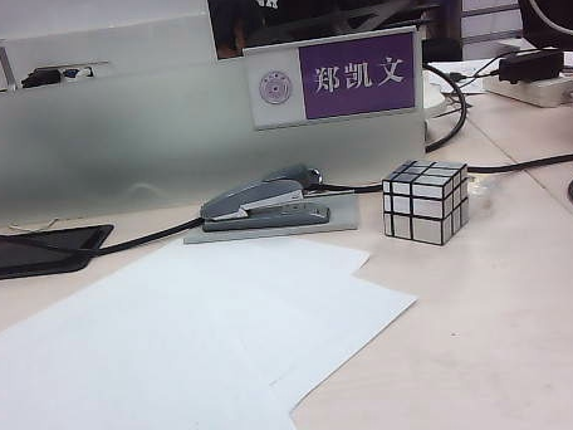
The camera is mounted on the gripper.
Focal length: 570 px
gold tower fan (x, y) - gold tower fan not visible
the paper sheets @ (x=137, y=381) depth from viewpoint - 393 mm
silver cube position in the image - (x=425, y=199)
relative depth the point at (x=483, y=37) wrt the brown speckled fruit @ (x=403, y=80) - brown speckled fruit not visible
